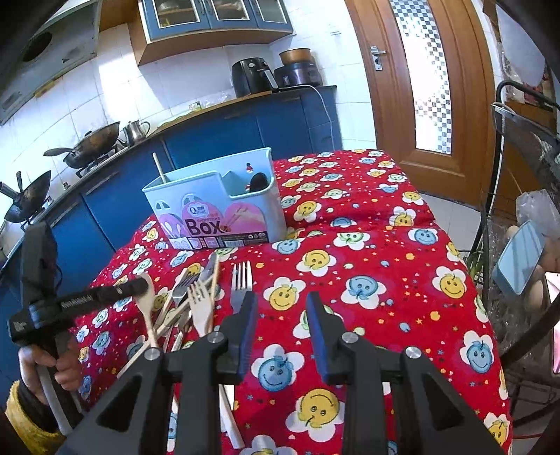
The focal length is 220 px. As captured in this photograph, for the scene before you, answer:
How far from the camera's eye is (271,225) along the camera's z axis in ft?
0.876

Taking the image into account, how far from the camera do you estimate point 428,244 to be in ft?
0.639

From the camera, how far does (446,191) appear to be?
1.106m

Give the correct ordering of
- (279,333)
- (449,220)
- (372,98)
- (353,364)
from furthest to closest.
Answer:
(372,98) > (449,220) > (279,333) > (353,364)

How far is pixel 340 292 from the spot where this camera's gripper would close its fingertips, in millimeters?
74

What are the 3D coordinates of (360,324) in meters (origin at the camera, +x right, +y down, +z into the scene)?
(0.062, 0.064, 0.152)

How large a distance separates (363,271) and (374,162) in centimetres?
30.2

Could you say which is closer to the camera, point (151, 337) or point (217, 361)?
point (217, 361)

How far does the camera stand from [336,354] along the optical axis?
7.2 cm

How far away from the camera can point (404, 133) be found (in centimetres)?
110.6

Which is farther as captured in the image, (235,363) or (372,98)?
(372,98)

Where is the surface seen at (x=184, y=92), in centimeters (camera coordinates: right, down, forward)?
(-61.2, -96.2, 102.5)

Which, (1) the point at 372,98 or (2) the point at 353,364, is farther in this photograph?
(1) the point at 372,98

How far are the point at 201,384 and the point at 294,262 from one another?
0.181 metres

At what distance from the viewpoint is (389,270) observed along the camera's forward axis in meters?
0.186

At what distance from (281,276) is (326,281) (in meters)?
0.047

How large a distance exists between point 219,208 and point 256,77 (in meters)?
1.217

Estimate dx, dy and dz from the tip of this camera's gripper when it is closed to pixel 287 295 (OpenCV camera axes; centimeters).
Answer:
(0.5, 1.3, 6.6)

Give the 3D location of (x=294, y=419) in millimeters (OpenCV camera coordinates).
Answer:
(9, 117, 107)

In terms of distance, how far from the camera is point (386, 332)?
0.458ft

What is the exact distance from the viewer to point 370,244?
218mm

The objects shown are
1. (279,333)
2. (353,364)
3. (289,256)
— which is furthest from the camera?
(289,256)

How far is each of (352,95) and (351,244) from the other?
1.480m

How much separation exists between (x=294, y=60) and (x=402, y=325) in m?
1.600

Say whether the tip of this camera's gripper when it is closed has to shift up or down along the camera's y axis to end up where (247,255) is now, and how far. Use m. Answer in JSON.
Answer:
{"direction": "up", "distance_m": 0.021}

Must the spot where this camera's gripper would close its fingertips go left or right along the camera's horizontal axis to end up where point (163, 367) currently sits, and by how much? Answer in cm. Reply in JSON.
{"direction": "left", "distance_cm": 4.5}

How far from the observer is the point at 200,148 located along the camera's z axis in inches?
31.31
